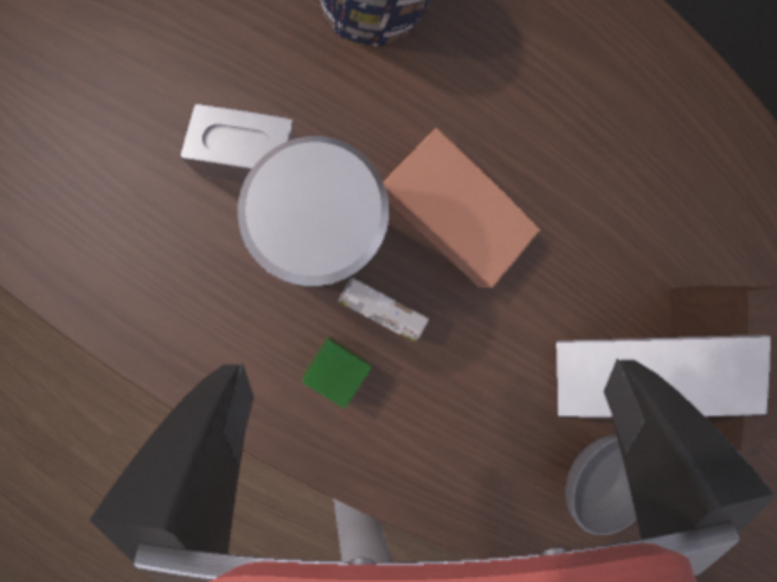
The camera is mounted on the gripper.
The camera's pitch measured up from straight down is 9 degrees.
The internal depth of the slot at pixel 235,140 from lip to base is 0.4 centimetres.
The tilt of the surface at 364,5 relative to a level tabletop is 85 degrees.
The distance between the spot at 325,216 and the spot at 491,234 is 14.4 centimetres.
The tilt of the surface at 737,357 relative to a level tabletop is 38 degrees.
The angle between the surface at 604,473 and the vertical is 90 degrees.
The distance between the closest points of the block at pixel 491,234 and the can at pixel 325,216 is 1.9 centimetres.
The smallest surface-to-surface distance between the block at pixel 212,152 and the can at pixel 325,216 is 0.5 centimetres.
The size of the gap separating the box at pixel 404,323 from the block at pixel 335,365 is 2.4 centimetres.
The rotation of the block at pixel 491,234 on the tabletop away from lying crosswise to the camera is 42 degrees.
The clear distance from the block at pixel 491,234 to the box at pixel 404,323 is 4.4 centimetres.
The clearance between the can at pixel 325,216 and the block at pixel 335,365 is 3.4 centimetres.
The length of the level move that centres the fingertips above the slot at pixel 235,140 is 14.0 centimetres.
